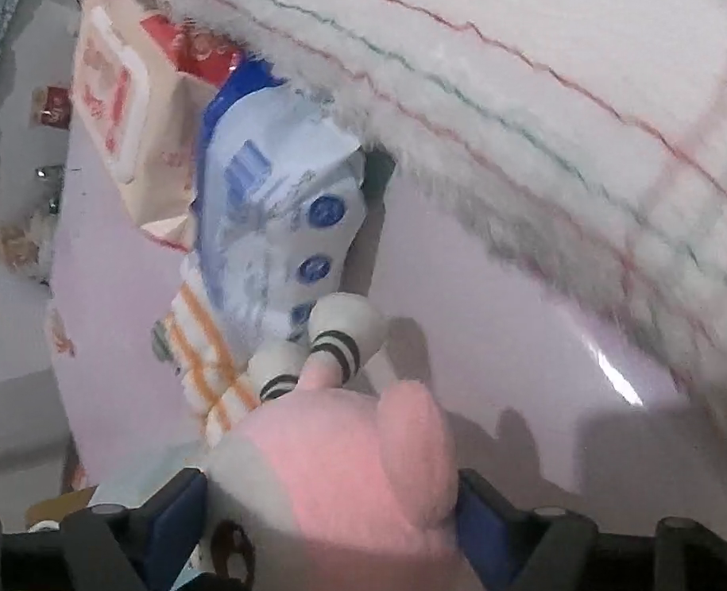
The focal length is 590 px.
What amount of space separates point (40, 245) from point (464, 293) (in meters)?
1.89

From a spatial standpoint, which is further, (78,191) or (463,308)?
(78,191)

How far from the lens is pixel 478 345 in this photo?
0.22 metres

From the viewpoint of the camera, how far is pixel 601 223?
0.14 m

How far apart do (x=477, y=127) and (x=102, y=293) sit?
0.46 meters

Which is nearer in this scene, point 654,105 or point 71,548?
point 71,548

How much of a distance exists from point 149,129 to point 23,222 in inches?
71.14

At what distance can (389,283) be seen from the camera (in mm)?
248

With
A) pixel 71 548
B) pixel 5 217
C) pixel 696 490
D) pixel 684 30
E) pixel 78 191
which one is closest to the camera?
pixel 71 548

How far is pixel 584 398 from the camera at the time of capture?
19.4 cm

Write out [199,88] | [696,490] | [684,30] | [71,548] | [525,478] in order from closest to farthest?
[71,548] < [684,30] < [696,490] < [525,478] < [199,88]

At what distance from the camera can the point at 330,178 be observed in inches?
8.45

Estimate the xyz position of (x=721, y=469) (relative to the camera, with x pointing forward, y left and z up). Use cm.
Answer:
(15.7, -11.4, -5.1)

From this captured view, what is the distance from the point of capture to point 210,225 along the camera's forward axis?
0.24m

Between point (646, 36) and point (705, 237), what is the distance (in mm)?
49

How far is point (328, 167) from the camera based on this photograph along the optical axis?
21.1 cm

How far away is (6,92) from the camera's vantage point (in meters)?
1.46

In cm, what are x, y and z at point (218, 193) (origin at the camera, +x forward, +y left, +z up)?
(23.3, 5.8, 4.2)

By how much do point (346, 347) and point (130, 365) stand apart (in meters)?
0.39

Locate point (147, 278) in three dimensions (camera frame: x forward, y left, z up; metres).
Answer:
(0.439, 0.167, 0.016)

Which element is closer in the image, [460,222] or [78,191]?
[460,222]

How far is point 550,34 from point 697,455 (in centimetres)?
13.3

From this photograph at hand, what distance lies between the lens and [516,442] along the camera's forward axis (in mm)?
215
